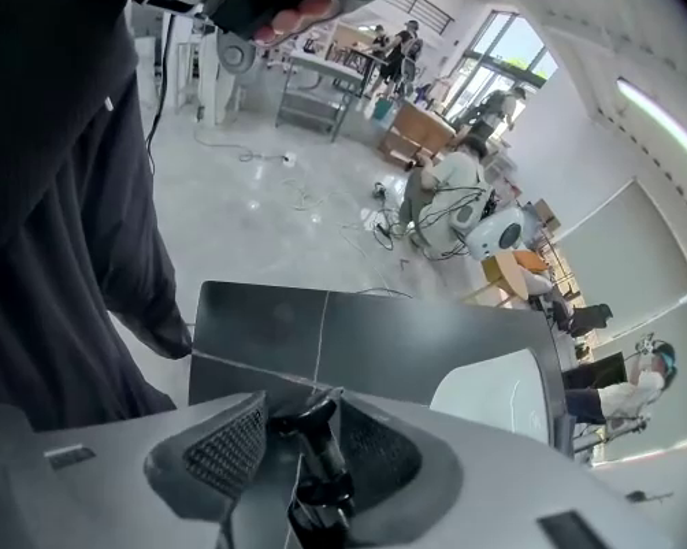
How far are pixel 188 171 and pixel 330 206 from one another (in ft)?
3.424

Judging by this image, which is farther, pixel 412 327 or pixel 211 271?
pixel 211 271

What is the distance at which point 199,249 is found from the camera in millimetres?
892

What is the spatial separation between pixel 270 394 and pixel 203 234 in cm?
112.0

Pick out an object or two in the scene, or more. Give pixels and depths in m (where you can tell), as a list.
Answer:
- slim dark bottle [318, 464]
- dark table [416, 334]: 0.205 m

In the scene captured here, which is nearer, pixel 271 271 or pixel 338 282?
pixel 271 271

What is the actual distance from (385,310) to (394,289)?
123.8 centimetres

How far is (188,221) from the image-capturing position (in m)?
0.930

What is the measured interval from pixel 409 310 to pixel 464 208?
4.015 ft

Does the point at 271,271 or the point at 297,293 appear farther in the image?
the point at 271,271

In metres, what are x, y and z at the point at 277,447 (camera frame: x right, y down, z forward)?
(-0.038, 0.110, 0.102)

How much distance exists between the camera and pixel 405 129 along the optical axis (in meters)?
2.141

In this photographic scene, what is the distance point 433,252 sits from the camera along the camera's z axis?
181.6 centimetres

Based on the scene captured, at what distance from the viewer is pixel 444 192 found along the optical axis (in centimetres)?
118.1

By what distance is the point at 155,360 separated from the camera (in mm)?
596

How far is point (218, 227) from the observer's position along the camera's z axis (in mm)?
1007

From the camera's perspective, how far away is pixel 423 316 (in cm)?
22.3

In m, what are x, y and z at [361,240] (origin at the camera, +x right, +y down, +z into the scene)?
(0.134, -0.244, 1.489)
